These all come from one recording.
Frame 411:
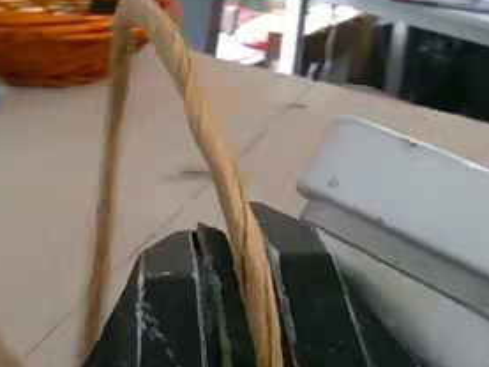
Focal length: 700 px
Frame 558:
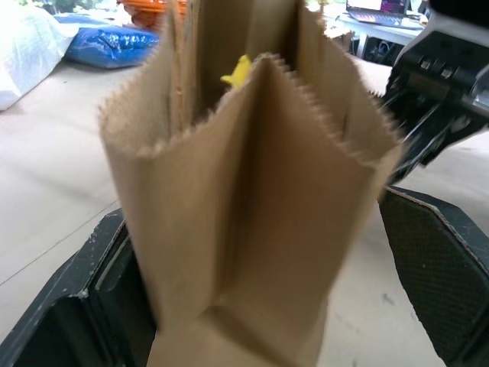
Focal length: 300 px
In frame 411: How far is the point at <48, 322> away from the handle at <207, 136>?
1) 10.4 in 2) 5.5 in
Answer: 1) 10.4 in
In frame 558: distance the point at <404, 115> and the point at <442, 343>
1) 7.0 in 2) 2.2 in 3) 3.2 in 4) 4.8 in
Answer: 4) 4.8 in
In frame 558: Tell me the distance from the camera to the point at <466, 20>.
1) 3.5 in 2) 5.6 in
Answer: 2) 5.6 in
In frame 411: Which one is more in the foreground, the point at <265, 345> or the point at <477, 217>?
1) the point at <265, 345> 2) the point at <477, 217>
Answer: 1) the point at <265, 345>
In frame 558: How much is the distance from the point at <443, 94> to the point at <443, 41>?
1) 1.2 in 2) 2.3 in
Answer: 1) 1.2 in
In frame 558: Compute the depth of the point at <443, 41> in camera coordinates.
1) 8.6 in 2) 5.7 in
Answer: 2) 5.7 in
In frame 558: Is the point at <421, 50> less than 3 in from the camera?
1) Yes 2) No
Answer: 2) No
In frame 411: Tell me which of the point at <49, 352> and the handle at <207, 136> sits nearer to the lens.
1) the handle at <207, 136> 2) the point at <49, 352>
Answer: 1) the handle at <207, 136>
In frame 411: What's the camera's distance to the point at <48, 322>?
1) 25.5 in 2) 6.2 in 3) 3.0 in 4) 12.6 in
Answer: 4) 12.6 in
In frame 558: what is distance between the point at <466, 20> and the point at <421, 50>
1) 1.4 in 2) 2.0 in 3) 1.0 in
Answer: 3) 1.0 in
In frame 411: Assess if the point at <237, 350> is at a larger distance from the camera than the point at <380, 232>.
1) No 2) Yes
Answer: 1) No
